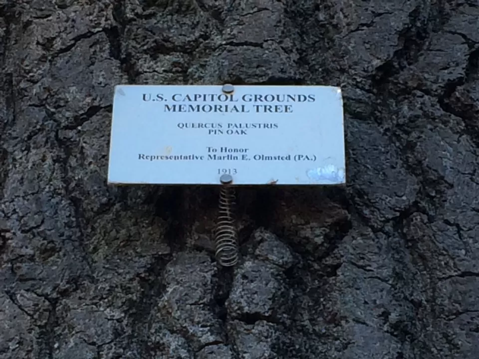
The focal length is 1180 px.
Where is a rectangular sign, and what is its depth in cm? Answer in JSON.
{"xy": [227, 134], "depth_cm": 87.6}
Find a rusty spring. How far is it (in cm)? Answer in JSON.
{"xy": [226, 229], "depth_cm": 87.5}
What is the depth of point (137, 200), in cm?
89.9
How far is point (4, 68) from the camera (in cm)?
97.8
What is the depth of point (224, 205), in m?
0.880
